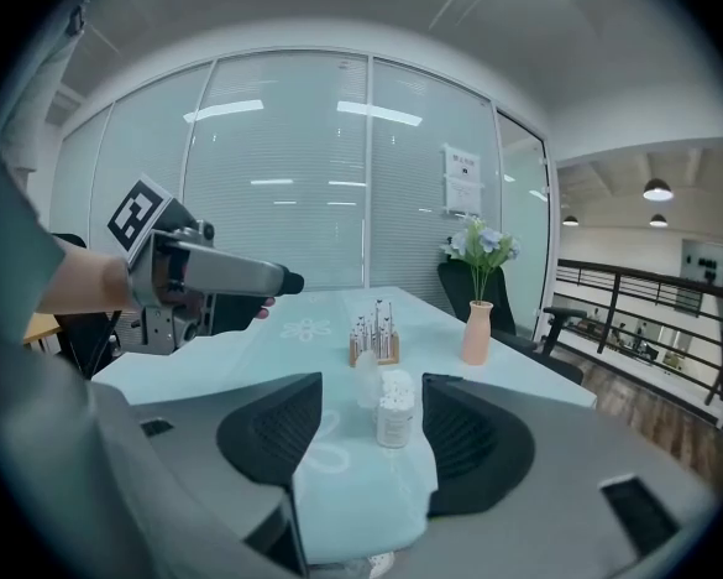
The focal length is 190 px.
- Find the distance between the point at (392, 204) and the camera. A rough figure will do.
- ~103 centimetres.
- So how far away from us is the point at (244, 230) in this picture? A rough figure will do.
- ~89 centimetres.
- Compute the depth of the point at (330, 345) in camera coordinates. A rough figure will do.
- ~46 centimetres.
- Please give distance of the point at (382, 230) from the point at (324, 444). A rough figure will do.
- ~103 centimetres.
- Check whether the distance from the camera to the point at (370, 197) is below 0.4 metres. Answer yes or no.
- No.
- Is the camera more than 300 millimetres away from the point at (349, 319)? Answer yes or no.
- Yes.
